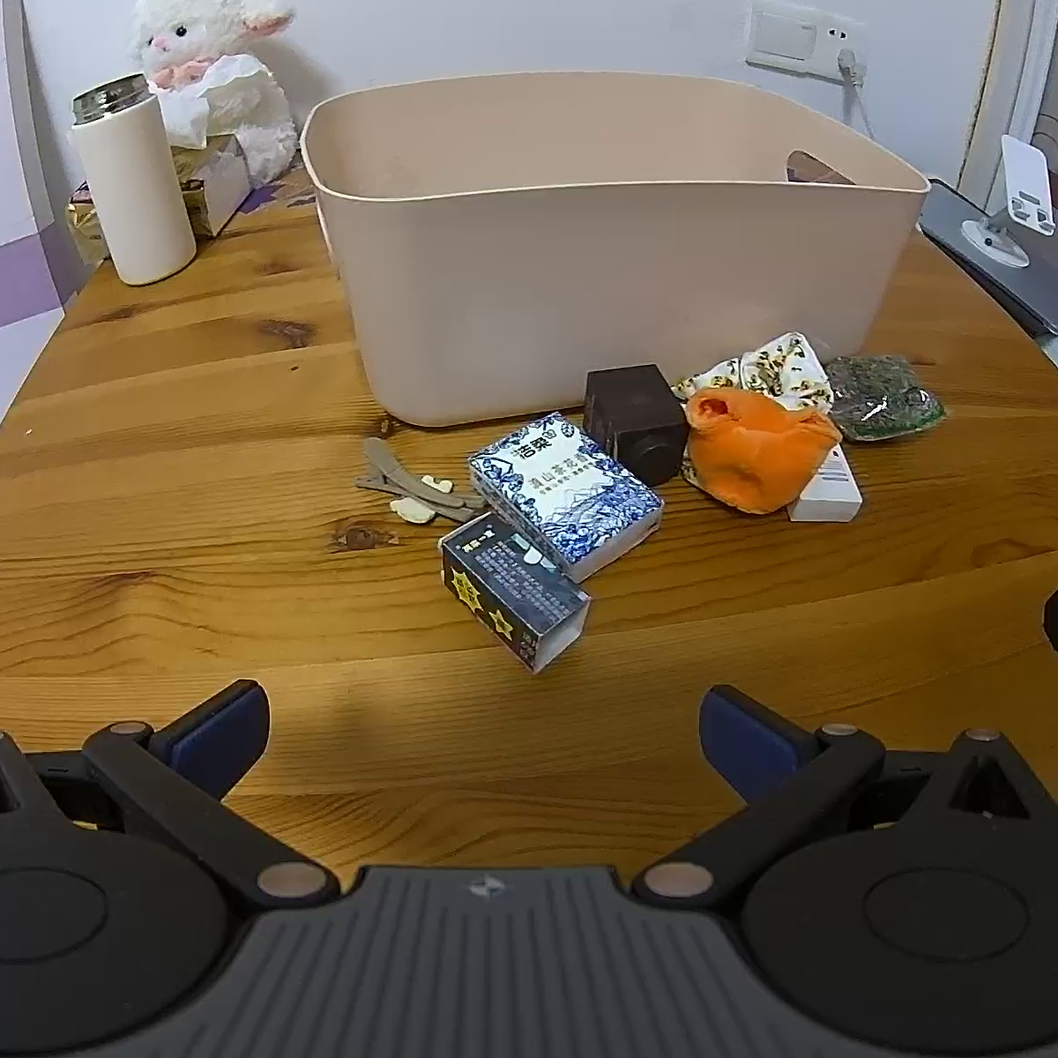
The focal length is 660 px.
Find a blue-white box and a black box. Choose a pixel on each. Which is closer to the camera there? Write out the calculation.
Blue-white box: at (547, 478), depth ~ 24.7 cm
Black box: at (497, 573), depth ~ 21.9 cm
Depths: 21.9 < 24.7
Answer: black box
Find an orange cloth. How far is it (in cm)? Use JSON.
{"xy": [757, 454], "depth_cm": 23.5}
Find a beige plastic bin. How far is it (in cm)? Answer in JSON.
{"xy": [522, 235], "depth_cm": 21.3}
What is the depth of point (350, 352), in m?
0.343
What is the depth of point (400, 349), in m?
0.253
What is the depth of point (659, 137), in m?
0.377
